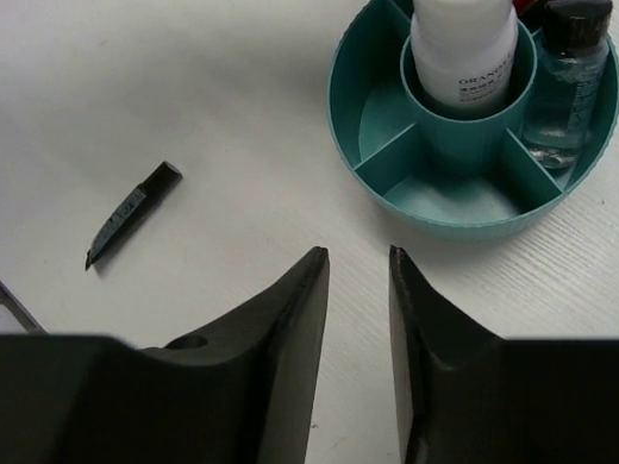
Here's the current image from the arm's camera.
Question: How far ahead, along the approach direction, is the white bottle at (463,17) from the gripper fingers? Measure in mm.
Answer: ~68 mm

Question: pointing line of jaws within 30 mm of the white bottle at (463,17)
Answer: no

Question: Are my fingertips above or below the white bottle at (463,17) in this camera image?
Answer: below

